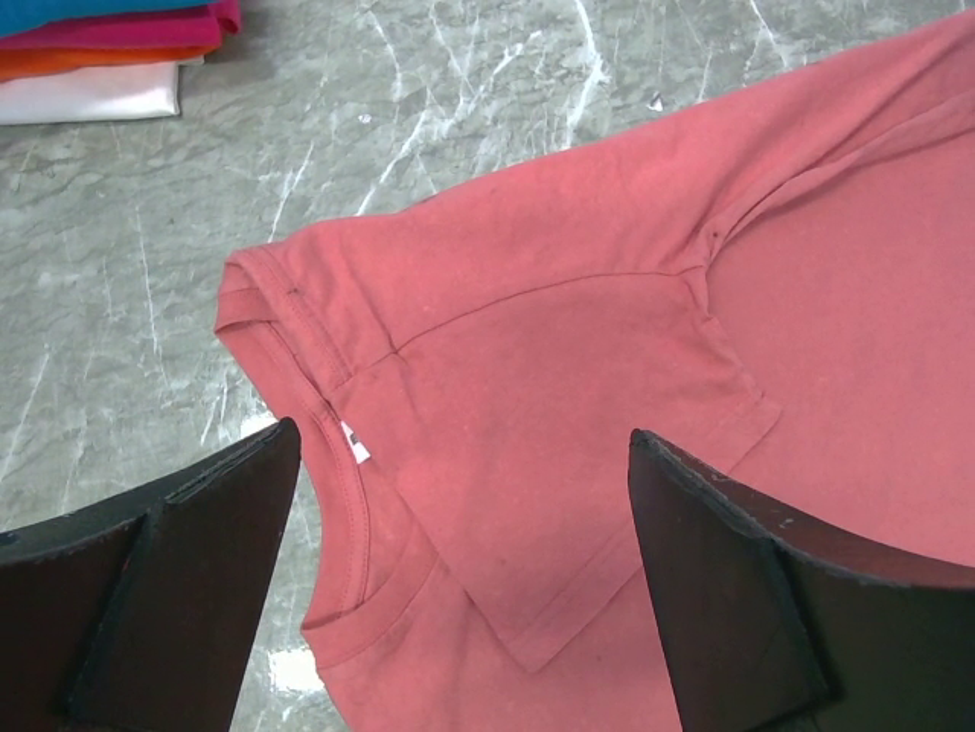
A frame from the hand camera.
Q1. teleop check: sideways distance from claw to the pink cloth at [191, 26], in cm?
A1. Left: 15.6 cm

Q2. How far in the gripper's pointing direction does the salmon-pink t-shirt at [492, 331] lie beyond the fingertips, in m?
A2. About 0.147 m

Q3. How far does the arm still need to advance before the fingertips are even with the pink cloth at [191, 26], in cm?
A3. About 26.1 cm

